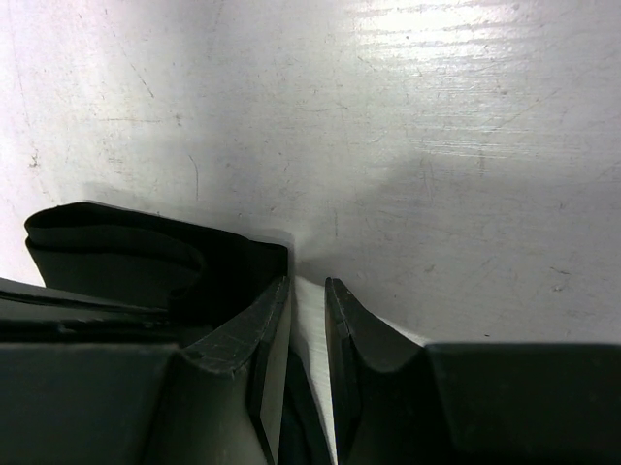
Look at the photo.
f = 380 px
Compute the depth of the surface at (x=370, y=258) in camera coordinates. A rough figure will do.

Roughly 0.14 m.

Judge whether the surface at (x=337, y=22) lies more than 0.19 m away from the camera. (yes/no)

No.

Estimate how far the surface at (x=56, y=62) lies from the surface at (x=501, y=92) in the physical scene. A rough figure will do.

Roughly 0.20 m.

Is the surface at (x=501, y=92) farther from the camera than the surface at (x=56, y=62), or is it the other way around?

The surface at (x=56, y=62).

Does the surface at (x=343, y=323) or the surface at (x=38, y=21) sit farther from the camera?

The surface at (x=38, y=21).

How far away from the viewer does the surface at (x=595, y=185) sit? A rough figure will do.

Roughly 0.09 m.

How far is the surface at (x=343, y=323) away from the surface at (x=595, y=185)? A rough figure will do.

Roughly 0.07 m.

